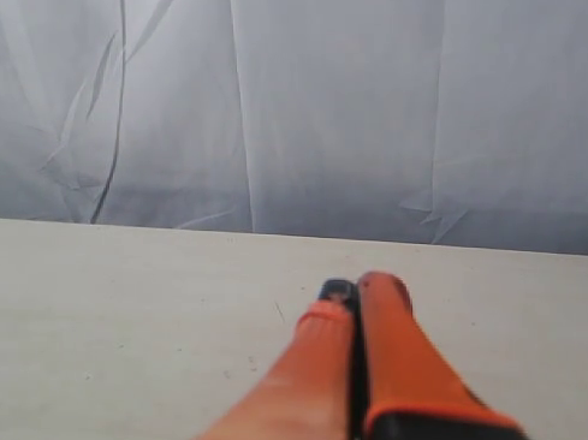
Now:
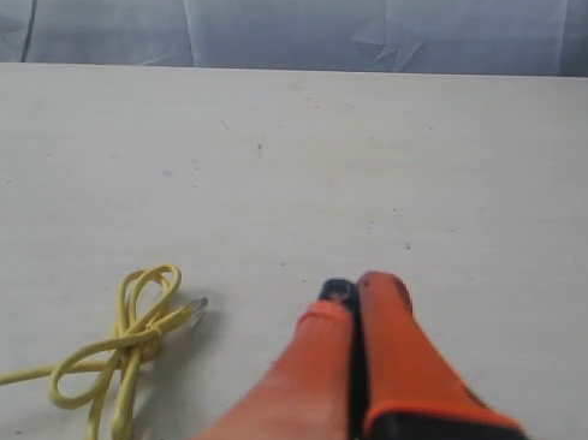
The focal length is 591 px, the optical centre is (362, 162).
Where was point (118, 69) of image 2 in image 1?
[184, 235]
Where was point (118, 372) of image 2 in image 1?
out of view
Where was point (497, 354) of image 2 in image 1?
out of view
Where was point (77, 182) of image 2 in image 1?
[145, 381]
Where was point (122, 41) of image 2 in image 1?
[188, 198]
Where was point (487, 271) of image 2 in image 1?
out of view
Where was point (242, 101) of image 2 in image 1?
[296, 280]
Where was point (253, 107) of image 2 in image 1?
[305, 288]
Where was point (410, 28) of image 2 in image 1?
[455, 198]
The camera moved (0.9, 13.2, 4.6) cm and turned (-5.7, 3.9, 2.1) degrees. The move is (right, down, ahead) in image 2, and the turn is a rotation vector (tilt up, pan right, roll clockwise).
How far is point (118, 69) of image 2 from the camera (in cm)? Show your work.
Match in image 1: (184, 235)
Lens distortion: small
With the camera's turn undone = (184, 235) rotated by (5.7, -3.9, -2.1) degrees = (143, 184)
Parallax in y = 184 - 69 = 115 px
Pixels from centre = 184 - 162 = 22 px
Depth = (focal length × move down - pixels from centre × move ahead) / parallax = (591 × 13.2 - 22 × 4.6) / 115 = (7801.2 - 101.2) / 115 = 7700 / 115 = 67.0 cm
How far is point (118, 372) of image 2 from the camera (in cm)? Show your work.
Match in image 1: out of view, so can't triangulate
Depth ≈ 31.7 cm
